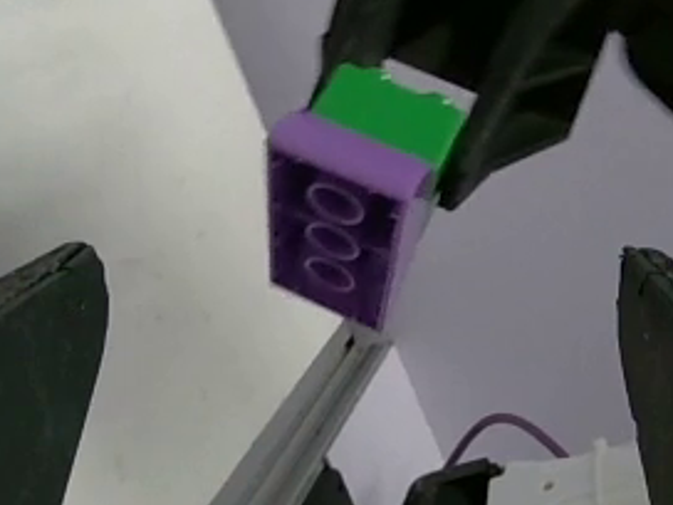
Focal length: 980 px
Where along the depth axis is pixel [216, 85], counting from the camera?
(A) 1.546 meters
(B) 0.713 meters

(B)

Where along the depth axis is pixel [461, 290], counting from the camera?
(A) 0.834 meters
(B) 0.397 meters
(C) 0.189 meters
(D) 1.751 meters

(A)

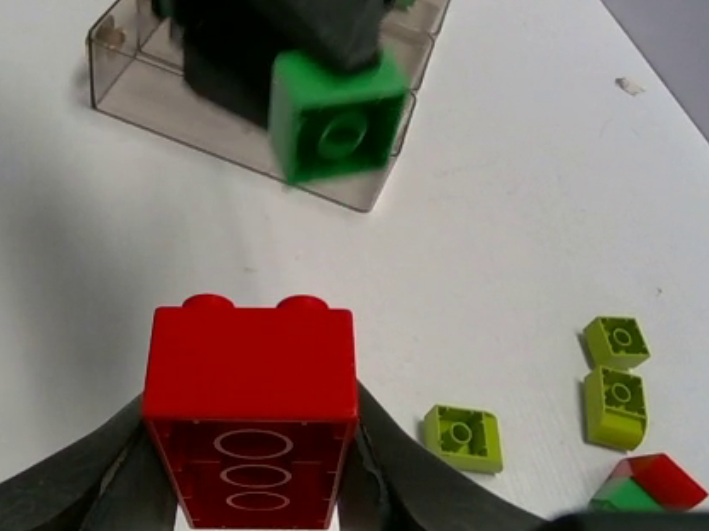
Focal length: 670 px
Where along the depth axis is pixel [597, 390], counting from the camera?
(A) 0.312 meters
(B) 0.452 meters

(B)

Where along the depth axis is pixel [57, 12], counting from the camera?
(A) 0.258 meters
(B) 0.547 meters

(B)

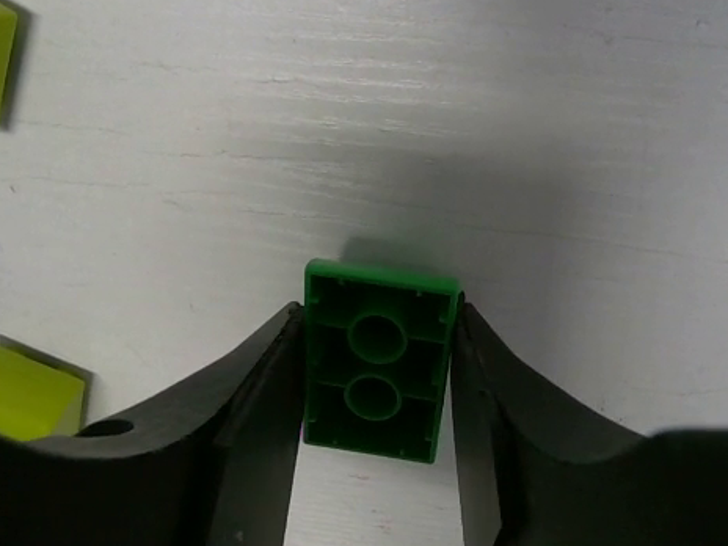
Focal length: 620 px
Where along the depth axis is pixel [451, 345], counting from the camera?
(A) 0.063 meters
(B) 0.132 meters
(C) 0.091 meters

(B)

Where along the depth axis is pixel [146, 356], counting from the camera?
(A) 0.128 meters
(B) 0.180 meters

(B)

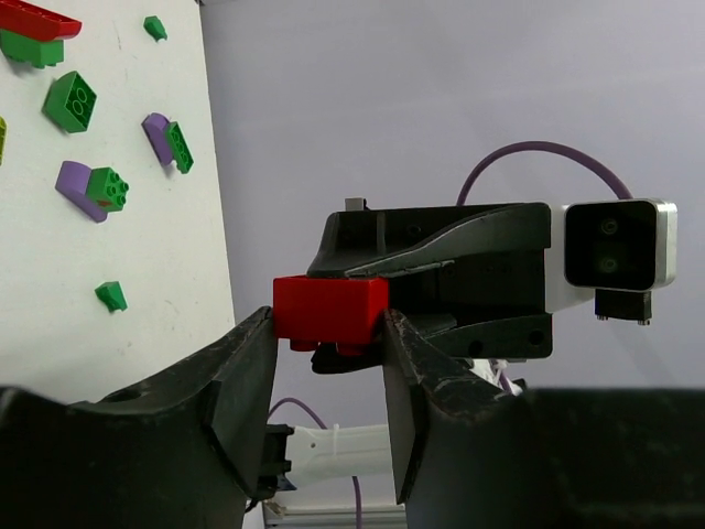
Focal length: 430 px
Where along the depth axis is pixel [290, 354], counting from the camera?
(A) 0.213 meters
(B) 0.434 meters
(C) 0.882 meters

(C)

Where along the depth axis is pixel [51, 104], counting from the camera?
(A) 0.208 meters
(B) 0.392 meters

(B)

